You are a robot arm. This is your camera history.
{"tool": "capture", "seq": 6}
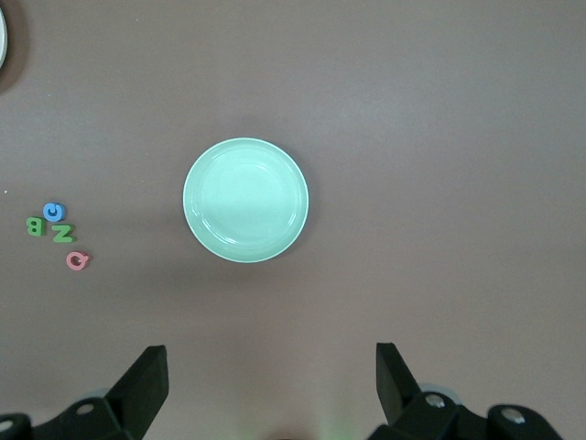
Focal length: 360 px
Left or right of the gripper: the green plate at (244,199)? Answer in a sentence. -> Horizontally, the green plate at (244,199) is offset from the gripper to the left.
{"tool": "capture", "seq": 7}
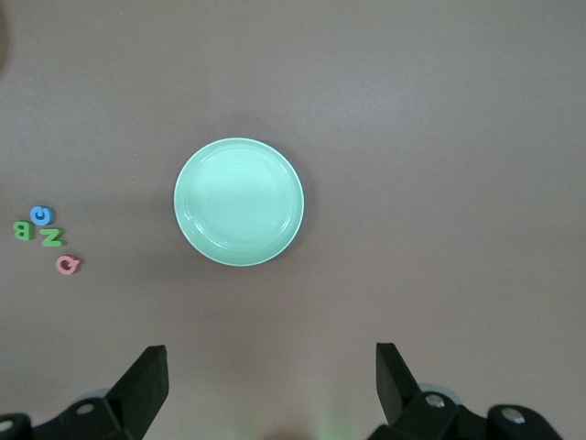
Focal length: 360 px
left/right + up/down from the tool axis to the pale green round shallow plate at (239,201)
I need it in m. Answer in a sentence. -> Depth aside, aligning with the pale green round shallow plate at (239,201) needs a move of 0.073 m left and 0.045 m up.
